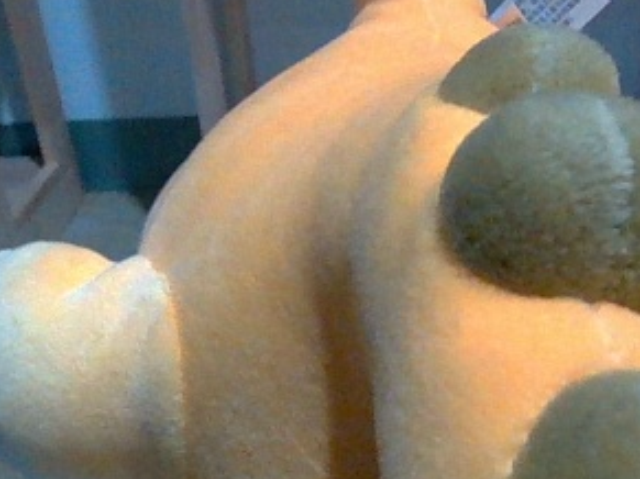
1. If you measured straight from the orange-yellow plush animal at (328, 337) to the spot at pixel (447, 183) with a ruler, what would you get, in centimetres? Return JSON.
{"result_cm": 4.2}
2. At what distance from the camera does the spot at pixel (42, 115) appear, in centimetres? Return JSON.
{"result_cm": 134.0}
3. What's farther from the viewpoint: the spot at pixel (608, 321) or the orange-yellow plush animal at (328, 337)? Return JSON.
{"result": "orange-yellow plush animal at (328, 337)"}
